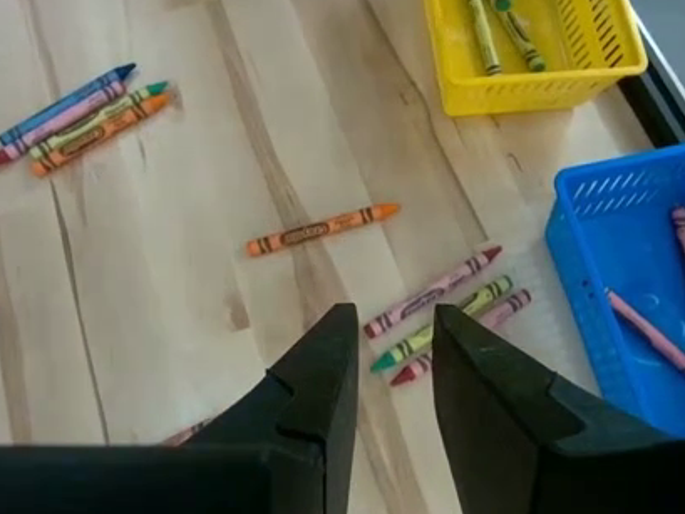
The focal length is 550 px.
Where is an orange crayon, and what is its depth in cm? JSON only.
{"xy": [131, 114], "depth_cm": 33.0}
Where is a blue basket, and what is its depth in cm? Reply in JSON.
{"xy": [612, 238], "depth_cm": 31.8}
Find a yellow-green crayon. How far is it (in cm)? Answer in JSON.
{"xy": [414, 345], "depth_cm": 29.1}
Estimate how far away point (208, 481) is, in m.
0.034
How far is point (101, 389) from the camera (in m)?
0.284
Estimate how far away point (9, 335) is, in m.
0.291
